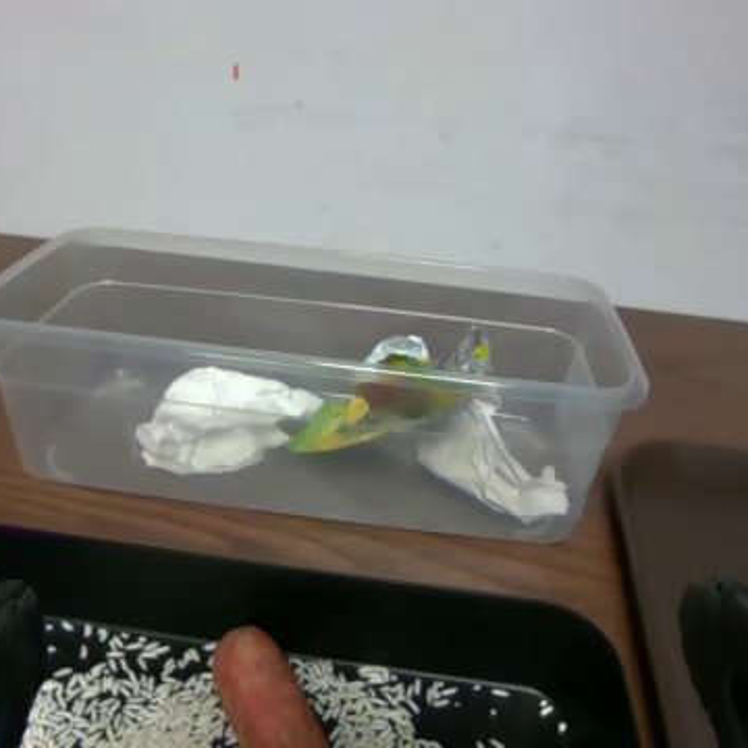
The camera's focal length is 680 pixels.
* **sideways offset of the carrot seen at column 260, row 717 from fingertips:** left 1.3 in
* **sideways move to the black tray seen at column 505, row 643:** right 2.3 in
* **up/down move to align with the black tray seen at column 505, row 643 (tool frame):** down 5.4 in
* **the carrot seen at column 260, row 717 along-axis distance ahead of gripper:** 3.3 in
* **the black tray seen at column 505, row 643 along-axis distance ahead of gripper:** 4.7 in
